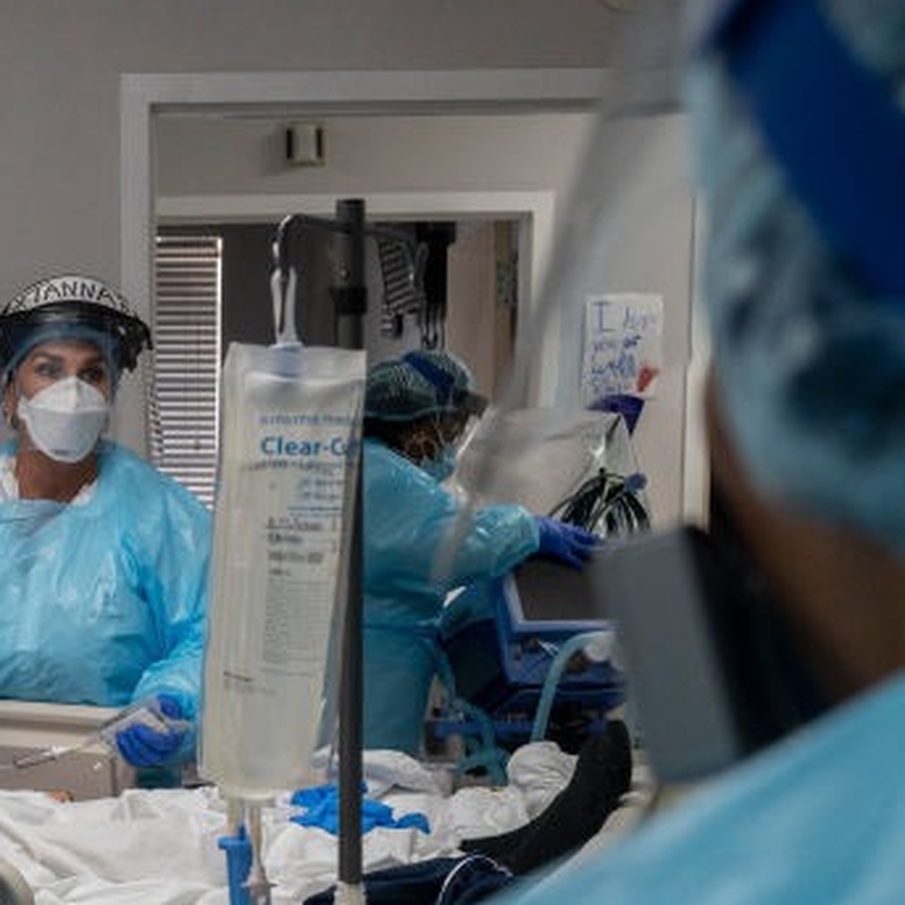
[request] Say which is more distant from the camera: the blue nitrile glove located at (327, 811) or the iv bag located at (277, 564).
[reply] The blue nitrile glove
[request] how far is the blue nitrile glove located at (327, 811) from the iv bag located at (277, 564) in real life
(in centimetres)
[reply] 123.2 cm
